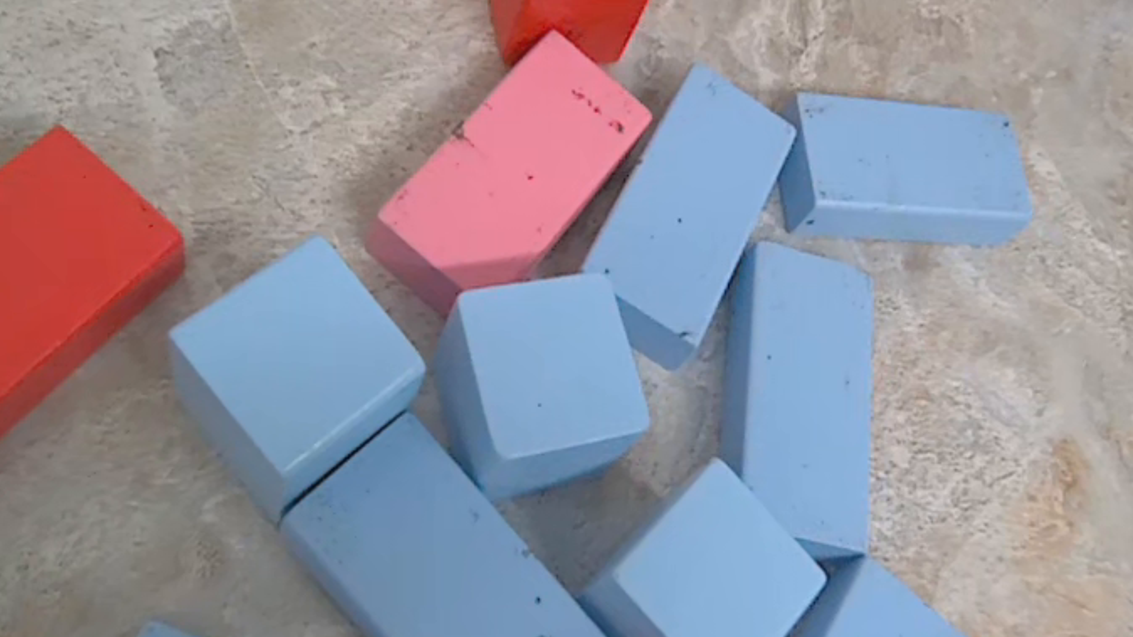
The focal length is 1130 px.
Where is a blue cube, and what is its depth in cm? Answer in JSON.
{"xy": [293, 352], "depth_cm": 18.0}
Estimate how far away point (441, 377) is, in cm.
20.7
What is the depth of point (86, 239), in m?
0.189
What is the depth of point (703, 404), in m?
0.234
